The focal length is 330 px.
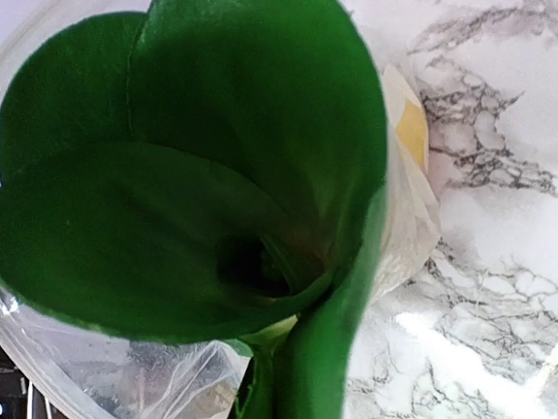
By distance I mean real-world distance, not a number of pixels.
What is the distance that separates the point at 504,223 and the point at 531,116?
60 millimetres

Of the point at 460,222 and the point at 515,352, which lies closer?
the point at 515,352

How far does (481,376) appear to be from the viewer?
15.9 centimetres

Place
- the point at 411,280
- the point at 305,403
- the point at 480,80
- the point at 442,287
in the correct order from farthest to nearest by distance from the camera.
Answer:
the point at 411,280
the point at 442,287
the point at 480,80
the point at 305,403

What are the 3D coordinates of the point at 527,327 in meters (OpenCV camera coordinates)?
(0.135, 0.064, 0.139)

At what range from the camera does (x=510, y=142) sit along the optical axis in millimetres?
152

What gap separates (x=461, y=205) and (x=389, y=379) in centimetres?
13.8

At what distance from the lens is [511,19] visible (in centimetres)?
13.9

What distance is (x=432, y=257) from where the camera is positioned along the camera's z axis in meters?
0.199

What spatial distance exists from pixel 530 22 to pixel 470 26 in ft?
0.138

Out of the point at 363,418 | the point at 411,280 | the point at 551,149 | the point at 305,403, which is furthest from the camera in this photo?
the point at 363,418

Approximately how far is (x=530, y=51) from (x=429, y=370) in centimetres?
20.5

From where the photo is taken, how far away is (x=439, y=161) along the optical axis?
0.195 meters

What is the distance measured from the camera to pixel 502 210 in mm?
158

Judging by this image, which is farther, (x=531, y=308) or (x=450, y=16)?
(x=450, y=16)

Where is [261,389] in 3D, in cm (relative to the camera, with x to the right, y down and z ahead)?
(-0.4, 4.4, 7.4)

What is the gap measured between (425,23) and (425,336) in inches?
8.39

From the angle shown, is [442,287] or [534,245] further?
[442,287]

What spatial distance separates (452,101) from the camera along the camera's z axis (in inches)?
7.23

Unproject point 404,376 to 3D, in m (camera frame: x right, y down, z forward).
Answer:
(0.091, 0.121, 0.210)

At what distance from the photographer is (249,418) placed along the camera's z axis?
0.203 ft

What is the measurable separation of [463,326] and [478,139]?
11.2cm

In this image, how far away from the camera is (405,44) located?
0.212 metres
